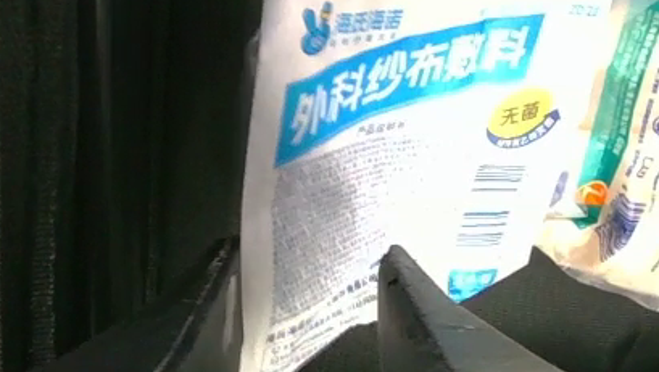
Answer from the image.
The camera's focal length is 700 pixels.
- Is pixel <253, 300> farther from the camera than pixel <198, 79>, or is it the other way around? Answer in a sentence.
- I'd go with pixel <198, 79>.
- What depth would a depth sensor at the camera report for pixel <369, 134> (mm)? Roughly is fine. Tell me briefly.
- Somewhere near 142 millimetres.
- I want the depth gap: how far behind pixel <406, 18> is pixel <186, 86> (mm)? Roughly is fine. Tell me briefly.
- Approximately 41 millimetres.
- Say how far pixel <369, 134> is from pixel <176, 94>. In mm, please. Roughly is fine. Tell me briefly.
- About 59 millimetres, straight-line.
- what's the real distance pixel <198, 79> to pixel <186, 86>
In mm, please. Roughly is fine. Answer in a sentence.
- It's about 4 millimetres.
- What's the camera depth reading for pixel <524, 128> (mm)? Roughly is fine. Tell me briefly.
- Around 166 millimetres.
